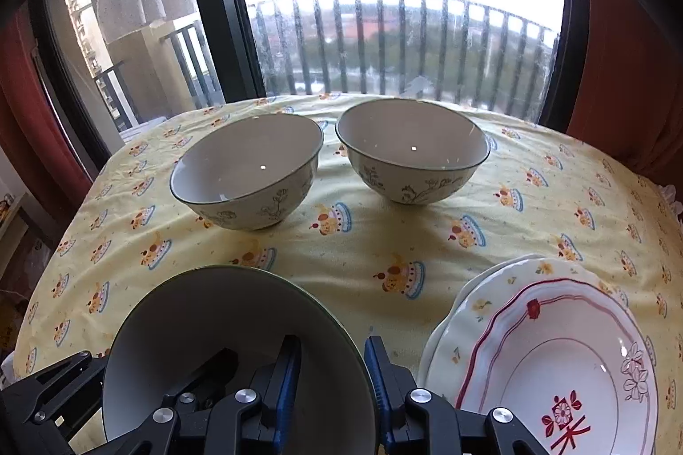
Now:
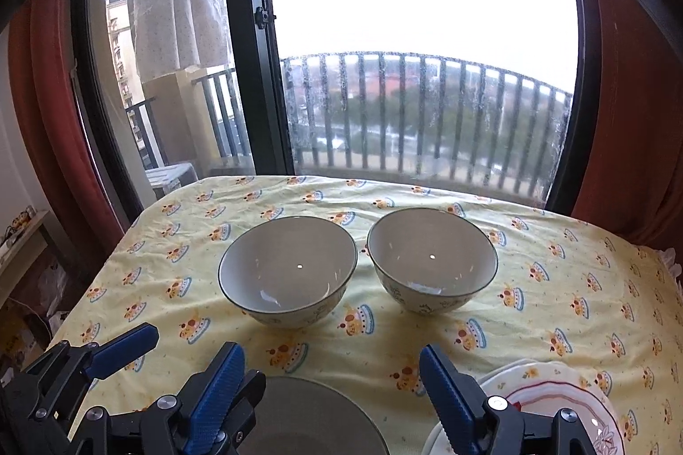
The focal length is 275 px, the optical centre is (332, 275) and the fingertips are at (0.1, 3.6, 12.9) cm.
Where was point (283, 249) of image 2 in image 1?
[243, 149]
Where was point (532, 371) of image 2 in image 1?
[546, 267]
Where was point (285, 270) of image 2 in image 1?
[247, 171]
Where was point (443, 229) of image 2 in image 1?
[423, 115]
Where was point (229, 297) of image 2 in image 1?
[180, 199]
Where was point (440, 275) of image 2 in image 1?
[425, 161]
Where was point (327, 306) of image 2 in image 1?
[290, 191]
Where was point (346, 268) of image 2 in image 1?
[310, 150]
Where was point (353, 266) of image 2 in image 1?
[318, 149]
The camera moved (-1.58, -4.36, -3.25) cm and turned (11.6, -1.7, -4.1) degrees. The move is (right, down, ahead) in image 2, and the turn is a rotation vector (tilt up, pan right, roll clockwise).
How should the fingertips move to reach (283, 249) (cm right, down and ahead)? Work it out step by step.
Same point in image 1: (243, 149)
Lens distortion: too large to triangulate
Depth: about 27.1 cm
Right of the camera = (x - centre x) * depth / focal length = (283 - 332) * 27.1 / 275 = -4.8 cm
Down from the camera = (y - centre y) * depth / focal length = (249 - 275) * 27.1 / 275 = -2.6 cm
From the fingertips = (right, down, depth) - fingertips = (-4.8, -2.6, 27.1) - (0.1, 3.6, 12.9) = (-4.9, -6.2, 14.2) cm
Between the fingers? no
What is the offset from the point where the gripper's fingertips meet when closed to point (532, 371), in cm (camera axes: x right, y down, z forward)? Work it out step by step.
Same point in image 1: (546, 267)
Lens distortion: too large to triangulate
Depth: about 16.3 cm
Right of the camera: about 15.7 cm
Down from the camera: about 7.5 cm
From the fingertips = (right, down, depth) - fingertips = (15.7, 7.5, 16.3) - (0.1, 3.6, 12.9) = (15.6, 3.9, 3.4) cm
Between the fingers? no
